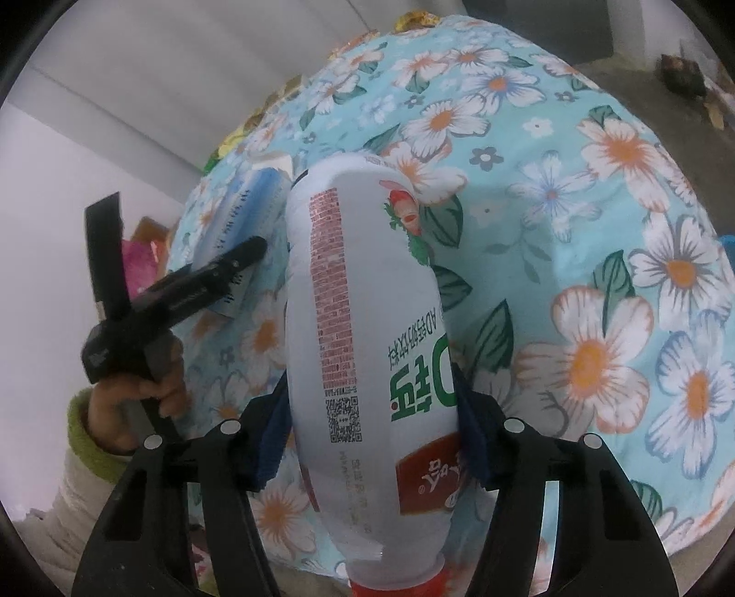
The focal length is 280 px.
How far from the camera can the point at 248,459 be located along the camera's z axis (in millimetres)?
64

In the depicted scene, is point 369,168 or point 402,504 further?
point 369,168

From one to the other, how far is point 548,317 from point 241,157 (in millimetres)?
392

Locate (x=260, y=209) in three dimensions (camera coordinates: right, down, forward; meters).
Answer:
(-0.097, -0.079, 0.212)

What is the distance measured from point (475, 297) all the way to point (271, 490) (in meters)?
0.168

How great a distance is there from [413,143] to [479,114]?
5.2 cm

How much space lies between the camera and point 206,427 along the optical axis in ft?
0.648

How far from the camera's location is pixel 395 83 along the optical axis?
201mm

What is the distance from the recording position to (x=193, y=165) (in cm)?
88.8

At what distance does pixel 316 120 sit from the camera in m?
0.243

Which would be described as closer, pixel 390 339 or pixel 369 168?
pixel 390 339

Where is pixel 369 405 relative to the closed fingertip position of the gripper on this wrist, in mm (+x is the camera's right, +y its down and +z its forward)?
(-3, -6, -49)

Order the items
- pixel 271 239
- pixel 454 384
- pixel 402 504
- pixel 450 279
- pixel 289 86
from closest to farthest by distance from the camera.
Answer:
pixel 402 504 < pixel 454 384 < pixel 450 279 < pixel 271 239 < pixel 289 86

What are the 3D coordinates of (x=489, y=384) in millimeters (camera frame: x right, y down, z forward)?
(49, 35, 111)

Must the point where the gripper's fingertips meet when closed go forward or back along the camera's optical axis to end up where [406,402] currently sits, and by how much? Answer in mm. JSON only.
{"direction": "back", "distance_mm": 48}

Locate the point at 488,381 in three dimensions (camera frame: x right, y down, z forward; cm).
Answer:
(4.8, 3.4, 11.2)

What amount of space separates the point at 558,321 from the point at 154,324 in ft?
0.717

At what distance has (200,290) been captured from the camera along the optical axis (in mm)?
156

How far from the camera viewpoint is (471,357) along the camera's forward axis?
11.9 cm

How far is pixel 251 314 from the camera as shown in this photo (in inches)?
7.94

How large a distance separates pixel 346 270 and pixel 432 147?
0.121m

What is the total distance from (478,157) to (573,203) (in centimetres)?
6.1

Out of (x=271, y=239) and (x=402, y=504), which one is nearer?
(x=402, y=504)

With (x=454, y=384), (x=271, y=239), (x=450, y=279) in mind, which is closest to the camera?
(x=454, y=384)

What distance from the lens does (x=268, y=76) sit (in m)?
0.687

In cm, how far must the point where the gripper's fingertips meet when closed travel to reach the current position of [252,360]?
10.8

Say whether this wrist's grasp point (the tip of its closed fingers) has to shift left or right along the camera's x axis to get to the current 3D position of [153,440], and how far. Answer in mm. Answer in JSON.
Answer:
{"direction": "left", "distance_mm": 71}
